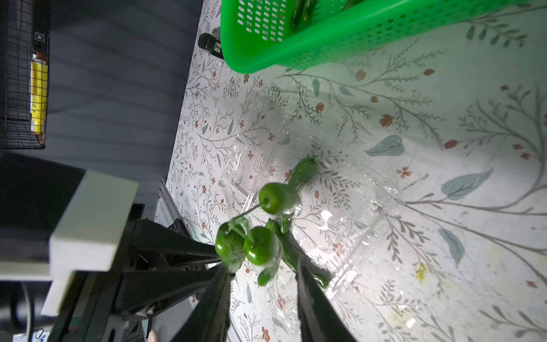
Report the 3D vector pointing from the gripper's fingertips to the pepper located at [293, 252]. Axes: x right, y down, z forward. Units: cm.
(3.7, 5.3, 15.7)

